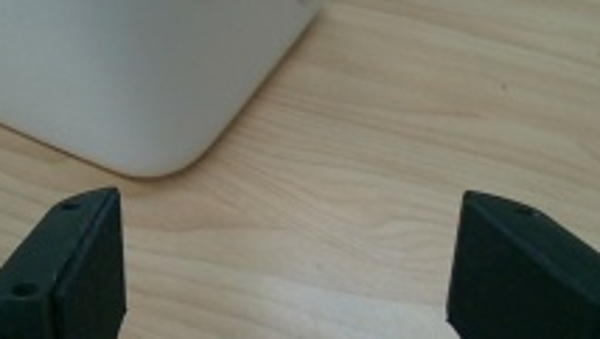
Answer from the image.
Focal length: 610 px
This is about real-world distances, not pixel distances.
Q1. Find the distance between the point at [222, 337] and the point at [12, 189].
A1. 13.2 centimeters

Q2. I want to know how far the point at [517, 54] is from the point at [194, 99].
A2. 16.8 centimeters

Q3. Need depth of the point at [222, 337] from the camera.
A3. 23.0 centimeters

